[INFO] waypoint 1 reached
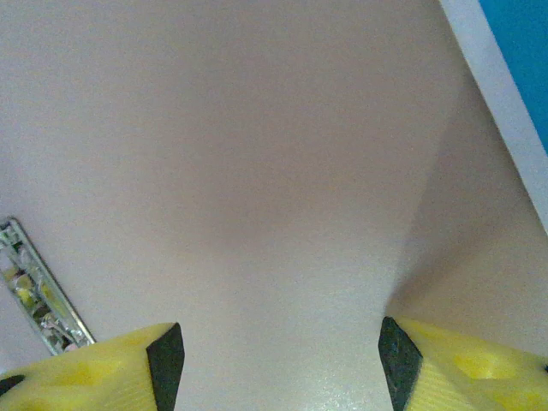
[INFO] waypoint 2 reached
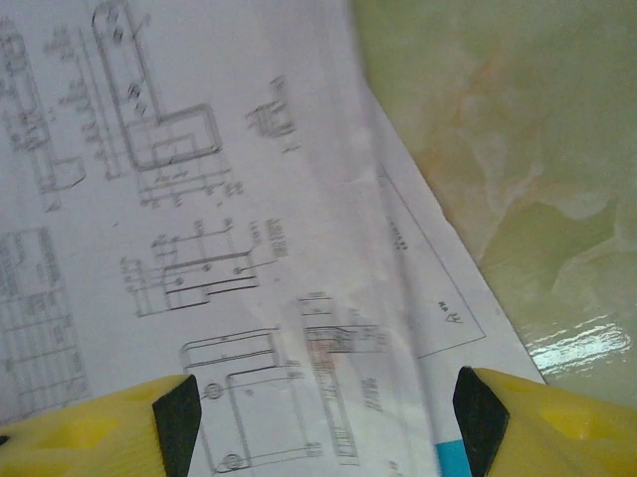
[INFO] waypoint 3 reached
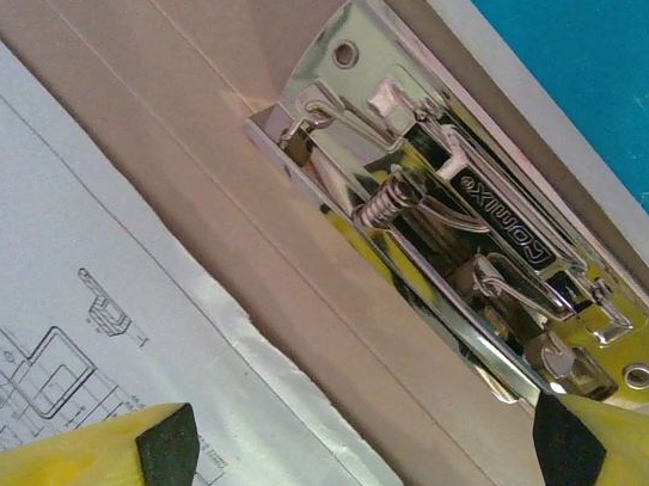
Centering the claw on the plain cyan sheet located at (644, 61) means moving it 4 centimeters to the right and 7 centimeters up.
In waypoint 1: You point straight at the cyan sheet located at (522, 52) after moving 4 centimeters to the right and 7 centimeters up.
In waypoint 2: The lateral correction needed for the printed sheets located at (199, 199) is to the left.
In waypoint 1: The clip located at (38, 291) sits 18 centimeters from the camera.
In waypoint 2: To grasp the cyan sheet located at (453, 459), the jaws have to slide right.
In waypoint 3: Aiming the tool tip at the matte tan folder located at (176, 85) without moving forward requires 4 centimeters to the left and 6 centimeters up.
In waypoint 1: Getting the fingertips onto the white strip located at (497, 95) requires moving 4 centimeters to the right, 6 centimeters up and 0 centimeters back.
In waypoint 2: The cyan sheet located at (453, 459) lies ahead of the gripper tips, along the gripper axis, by 5 centimeters.
